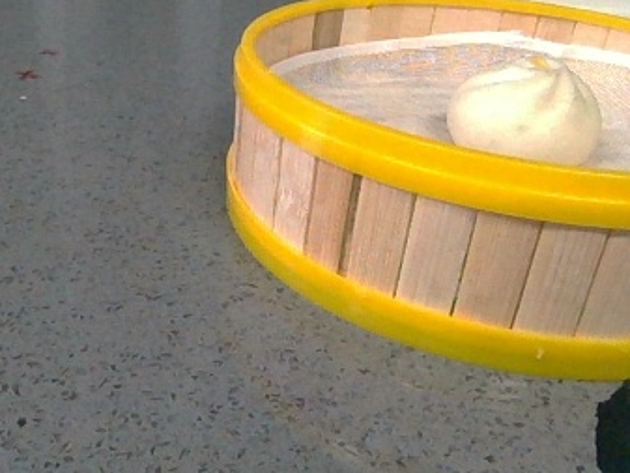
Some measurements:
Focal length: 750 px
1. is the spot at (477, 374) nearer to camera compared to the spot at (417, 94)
yes
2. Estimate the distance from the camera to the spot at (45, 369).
20.9cm
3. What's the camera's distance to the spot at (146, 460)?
18.5cm
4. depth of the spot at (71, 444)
18.5cm
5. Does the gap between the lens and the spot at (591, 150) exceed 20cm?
yes
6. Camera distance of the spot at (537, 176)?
20.8cm
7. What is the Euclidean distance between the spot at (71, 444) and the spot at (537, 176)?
14.1cm
